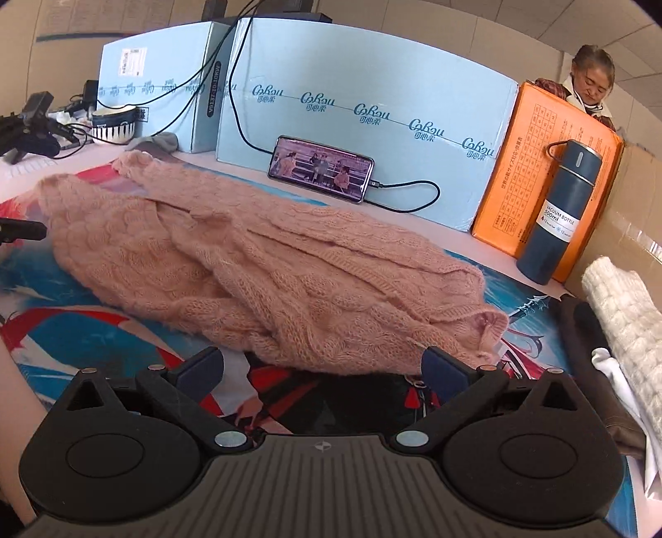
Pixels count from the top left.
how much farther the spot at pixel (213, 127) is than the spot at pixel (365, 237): 0.24 m
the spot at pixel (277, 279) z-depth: 0.19 m
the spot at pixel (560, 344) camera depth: 0.25 m
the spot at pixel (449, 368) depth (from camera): 0.10 m
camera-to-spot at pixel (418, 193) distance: 0.46 m
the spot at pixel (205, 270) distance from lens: 0.21 m
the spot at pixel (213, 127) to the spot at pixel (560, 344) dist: 0.68 m
